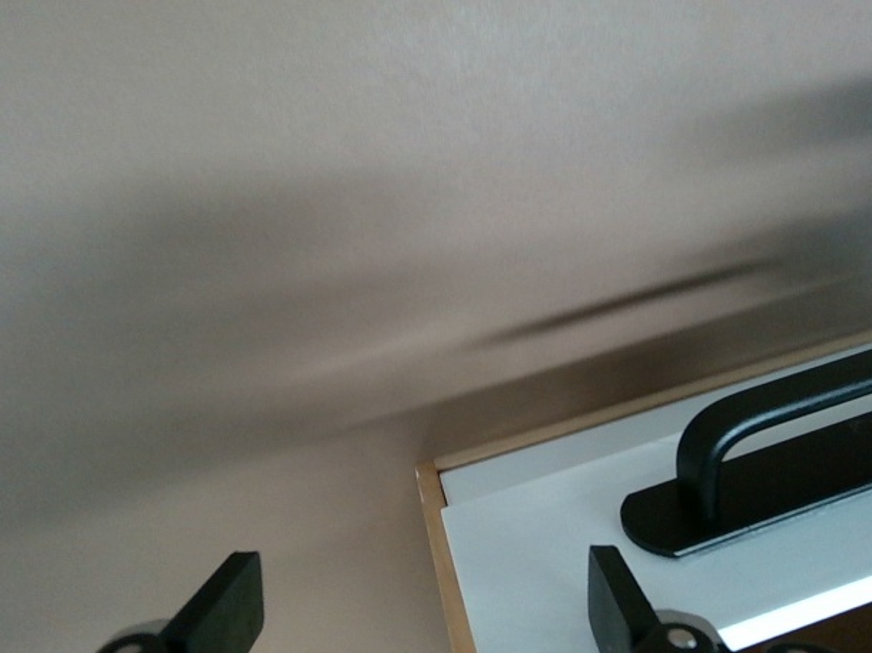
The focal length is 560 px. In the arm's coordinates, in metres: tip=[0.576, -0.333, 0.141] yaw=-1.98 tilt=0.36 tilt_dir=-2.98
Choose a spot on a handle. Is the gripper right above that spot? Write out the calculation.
Handle: pixel (806, 393)
Spot straight below the gripper: (387, 368)
Gap right in the image ≈ 0.156 m
Gap up in the image ≈ 0.019 m, ignoring height (the point only appears below the landing spot because of the viewpoint)
Image right, in the arm's axes = (cos(yaw), sin(yaw)) = (cos(-1.98), sin(-1.98)) = (-0.398, -0.917)
Image up, in the arm's axes = (-sin(yaw), cos(yaw)) = (0.917, -0.398)
Move = gap right × image right + gap up × image up = 0.156 × (-0.398, -0.917) + 0.019 × (0.917, -0.398) = (-0.045, -0.151) m
New position = tip + move = (0.576, -0.333) + (-0.045, -0.151) = (0.531, -0.484) m
Distance to move = √((-0.045)² + (-0.151)²) = 0.158 m
Lined up (within 0.02 m)? 0.158 ≥ 0.02, so no
